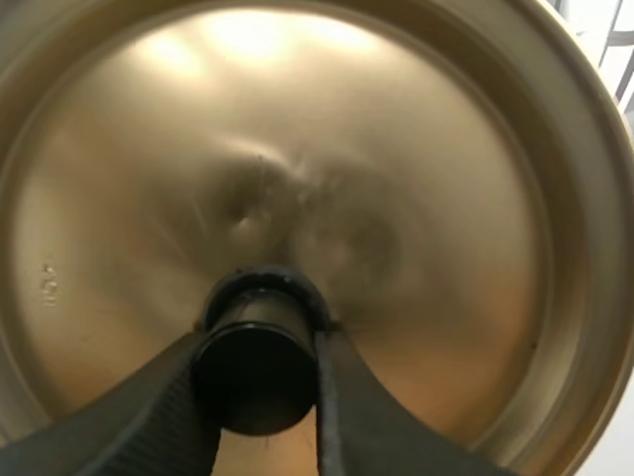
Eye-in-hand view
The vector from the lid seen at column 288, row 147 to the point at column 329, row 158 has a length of 1.2 cm.
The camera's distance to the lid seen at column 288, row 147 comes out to 15.1 cm.
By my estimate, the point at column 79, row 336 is 16.5 cm from the camera.
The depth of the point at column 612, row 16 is 170.4 cm.
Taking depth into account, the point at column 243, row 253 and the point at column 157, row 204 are 2.8 cm apart.
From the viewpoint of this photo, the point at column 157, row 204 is 15.6 cm away.
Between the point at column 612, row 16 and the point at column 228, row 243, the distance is 196.1 cm.
